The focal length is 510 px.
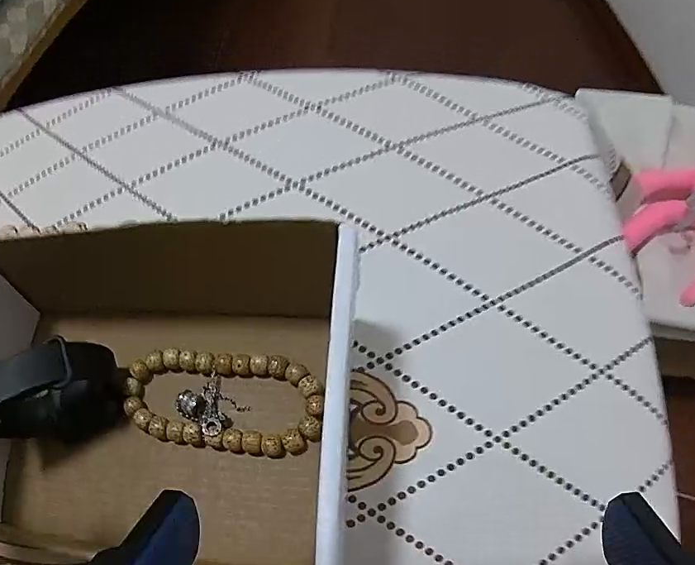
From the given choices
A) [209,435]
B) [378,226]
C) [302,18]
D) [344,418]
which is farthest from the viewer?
[302,18]

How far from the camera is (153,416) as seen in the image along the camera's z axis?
0.210 meters

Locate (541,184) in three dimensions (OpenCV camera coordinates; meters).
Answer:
(0.111, -0.059, 0.279)

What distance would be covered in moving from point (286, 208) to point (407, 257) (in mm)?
71

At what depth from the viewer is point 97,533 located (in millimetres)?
188

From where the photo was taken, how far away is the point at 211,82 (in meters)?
0.338

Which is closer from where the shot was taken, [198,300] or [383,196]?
[198,300]

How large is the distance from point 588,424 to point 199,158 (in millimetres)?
261

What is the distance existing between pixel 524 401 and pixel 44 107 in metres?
0.405

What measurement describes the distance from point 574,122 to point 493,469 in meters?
0.238

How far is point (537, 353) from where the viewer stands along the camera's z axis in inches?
8.88

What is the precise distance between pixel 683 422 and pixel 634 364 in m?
0.556

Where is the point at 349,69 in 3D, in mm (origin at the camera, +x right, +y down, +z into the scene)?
(-5, -471, 1056)

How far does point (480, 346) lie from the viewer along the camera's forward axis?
0.752 ft

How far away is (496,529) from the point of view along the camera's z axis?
0.186 m

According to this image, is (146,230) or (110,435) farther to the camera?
(110,435)

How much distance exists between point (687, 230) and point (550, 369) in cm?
52.7

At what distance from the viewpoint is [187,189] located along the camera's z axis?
0.936 ft

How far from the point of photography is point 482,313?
238 millimetres

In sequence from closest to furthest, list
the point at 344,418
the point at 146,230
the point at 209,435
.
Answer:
the point at 344,418, the point at 146,230, the point at 209,435

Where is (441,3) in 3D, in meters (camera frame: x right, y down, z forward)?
(0.231, -0.762, 1.217)

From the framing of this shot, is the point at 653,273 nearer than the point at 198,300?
No

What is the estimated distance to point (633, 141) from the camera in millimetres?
646
